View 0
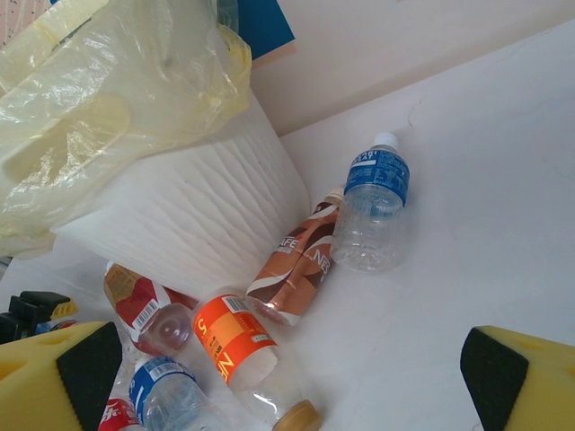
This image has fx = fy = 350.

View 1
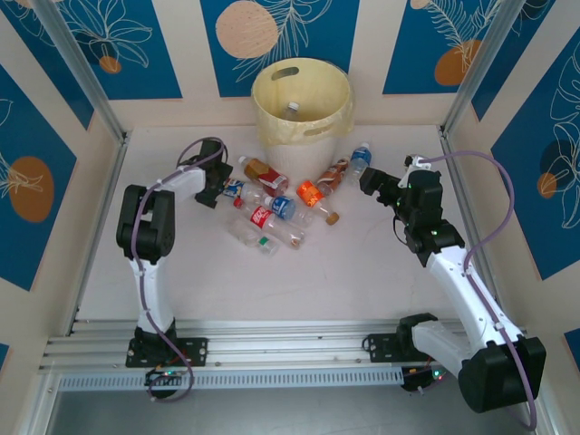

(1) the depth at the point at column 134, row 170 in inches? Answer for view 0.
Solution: About 9.6in.
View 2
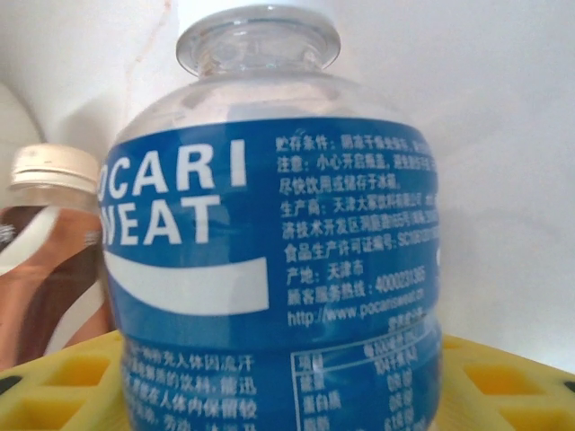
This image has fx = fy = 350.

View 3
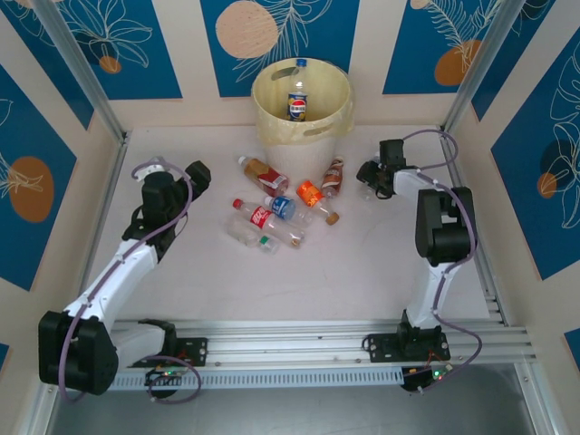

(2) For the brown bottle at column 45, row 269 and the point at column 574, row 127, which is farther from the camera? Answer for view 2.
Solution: The brown bottle at column 45, row 269.
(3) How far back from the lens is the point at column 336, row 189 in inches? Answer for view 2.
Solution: About 2.2in.
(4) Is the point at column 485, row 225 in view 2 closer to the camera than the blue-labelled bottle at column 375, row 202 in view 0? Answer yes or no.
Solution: Yes.
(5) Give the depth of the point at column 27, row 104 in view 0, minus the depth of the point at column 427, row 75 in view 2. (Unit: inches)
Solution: 3.0in.
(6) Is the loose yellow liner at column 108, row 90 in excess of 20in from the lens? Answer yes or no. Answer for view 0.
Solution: No.
